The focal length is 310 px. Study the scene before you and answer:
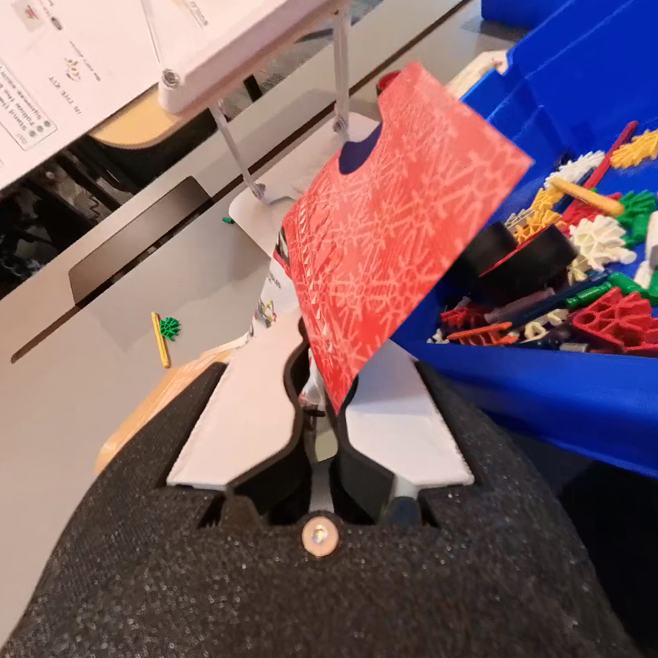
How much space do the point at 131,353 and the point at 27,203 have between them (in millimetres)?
1772

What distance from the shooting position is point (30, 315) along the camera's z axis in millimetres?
486

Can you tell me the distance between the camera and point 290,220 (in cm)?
12.8

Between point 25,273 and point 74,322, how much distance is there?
60.15 inches

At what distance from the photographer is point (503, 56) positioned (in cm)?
38.5

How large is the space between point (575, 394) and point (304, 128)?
1.686ft

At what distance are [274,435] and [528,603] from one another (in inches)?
2.03

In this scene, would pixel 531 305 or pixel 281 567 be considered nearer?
pixel 281 567

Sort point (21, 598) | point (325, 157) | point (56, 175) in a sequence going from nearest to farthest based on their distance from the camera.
point (21, 598) → point (325, 157) → point (56, 175)

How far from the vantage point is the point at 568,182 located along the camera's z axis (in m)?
0.22

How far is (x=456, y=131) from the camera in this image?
0.07m

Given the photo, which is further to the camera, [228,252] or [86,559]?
[228,252]

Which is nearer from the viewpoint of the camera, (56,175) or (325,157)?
(325,157)

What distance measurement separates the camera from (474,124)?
64mm

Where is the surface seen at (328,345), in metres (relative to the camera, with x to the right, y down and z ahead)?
(0.000, 0.005, 0.086)

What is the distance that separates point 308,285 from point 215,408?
46 mm

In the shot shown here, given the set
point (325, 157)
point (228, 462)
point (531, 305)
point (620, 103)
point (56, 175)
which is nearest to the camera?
point (228, 462)

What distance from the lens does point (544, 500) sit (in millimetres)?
60

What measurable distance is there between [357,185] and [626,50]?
279 millimetres

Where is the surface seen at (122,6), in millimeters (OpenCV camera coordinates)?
(-151, -235, 231)

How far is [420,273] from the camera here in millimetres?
66

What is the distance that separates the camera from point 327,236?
9.8 cm

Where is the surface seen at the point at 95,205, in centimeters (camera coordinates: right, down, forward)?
(-139.6, -74.1, 186.9)
